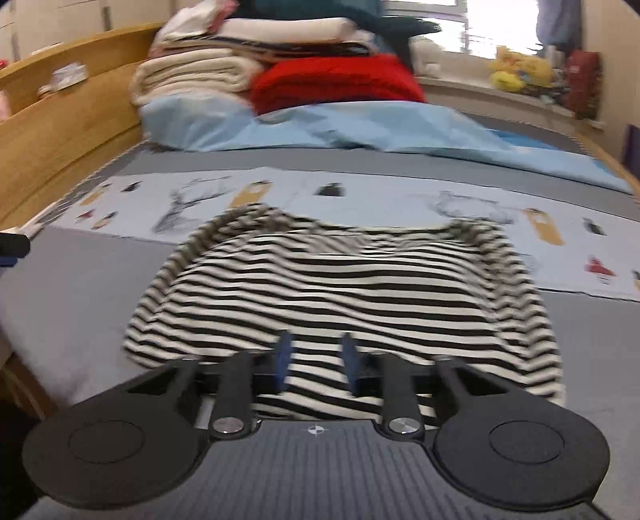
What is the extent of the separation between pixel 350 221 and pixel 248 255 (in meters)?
0.215

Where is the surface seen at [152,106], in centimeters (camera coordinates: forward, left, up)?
(84.6, 59.9, 59.3)

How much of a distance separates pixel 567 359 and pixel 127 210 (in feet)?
3.102

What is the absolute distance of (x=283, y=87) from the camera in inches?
32.02

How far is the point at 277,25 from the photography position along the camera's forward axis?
0.783 m

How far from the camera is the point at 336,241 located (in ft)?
1.346

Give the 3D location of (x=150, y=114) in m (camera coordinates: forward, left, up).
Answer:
(0.858, 0.607, 0.567)

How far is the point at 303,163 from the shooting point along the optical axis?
739 mm

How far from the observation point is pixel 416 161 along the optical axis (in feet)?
2.296

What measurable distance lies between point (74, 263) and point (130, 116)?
88.9cm

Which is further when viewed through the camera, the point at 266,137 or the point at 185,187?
the point at 266,137

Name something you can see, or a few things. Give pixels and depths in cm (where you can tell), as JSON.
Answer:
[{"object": "black-and-white striped small garment", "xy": [344, 288]}, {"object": "grey bed cover", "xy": [72, 288], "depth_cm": 45.6}, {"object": "light blue sheet", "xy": [320, 128], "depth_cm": 81.4}, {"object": "red blanket", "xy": [336, 80], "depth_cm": 76.1}]

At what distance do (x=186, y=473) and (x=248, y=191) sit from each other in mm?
652

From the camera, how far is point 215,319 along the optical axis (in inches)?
12.30

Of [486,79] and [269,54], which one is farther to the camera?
[486,79]

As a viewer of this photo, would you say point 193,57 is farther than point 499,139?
Yes

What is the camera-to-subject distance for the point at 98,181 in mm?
869

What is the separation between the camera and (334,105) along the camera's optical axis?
2.629ft
